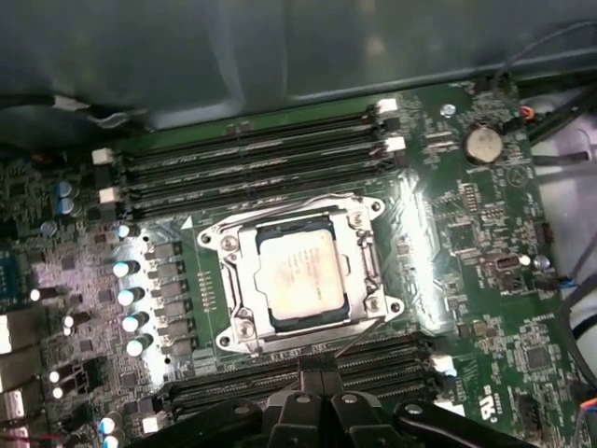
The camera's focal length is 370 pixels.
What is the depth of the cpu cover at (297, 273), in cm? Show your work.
Physical span ≈ 8.3 cm
Edge pixels: (224, 287), (377, 259)
Span in pixels = √((377 - 224)² + (287 - 259)²) = 156 px
Depth = focal length · physical span / span in pixels = 370 · 8.3 / 156 = 19.7 cm
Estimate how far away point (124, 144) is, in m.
0.201
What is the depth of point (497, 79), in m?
0.196
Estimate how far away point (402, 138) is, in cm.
19.0
